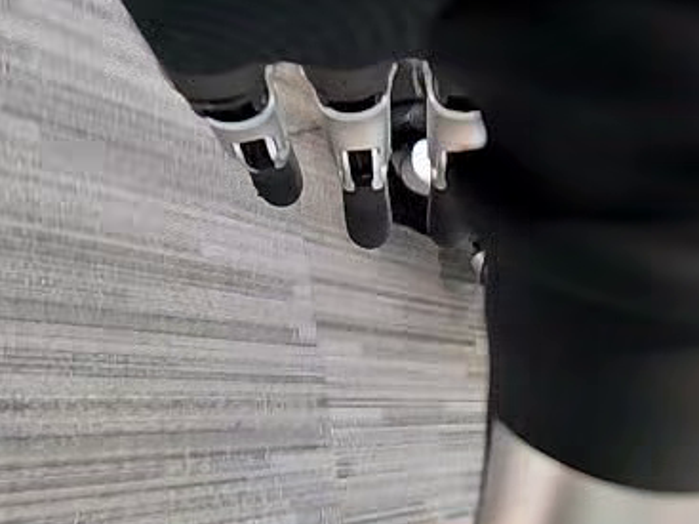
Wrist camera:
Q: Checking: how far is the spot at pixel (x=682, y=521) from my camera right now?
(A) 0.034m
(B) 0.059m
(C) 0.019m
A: B
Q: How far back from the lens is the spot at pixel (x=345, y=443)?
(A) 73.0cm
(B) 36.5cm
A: A
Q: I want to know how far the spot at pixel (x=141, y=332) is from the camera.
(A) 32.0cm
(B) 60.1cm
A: B
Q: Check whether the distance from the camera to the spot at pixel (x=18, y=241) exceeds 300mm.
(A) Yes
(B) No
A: A
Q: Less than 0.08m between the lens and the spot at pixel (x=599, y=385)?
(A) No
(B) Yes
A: B
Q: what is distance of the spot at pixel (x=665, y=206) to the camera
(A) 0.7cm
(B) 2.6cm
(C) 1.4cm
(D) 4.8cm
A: D
